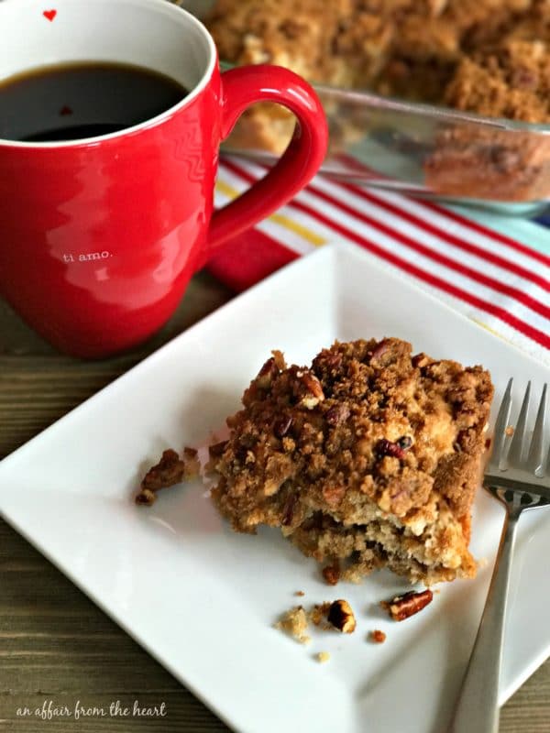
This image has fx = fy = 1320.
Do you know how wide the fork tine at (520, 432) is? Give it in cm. Best guess: 0.4 cm.
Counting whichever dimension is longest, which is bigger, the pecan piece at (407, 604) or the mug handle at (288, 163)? The mug handle, at its longest.
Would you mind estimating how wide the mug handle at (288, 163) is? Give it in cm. 4.1 cm or so.
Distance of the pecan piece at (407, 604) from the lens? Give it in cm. Somewhere near 46.3 cm.
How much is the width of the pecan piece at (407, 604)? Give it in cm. It measures about 0.8 cm.
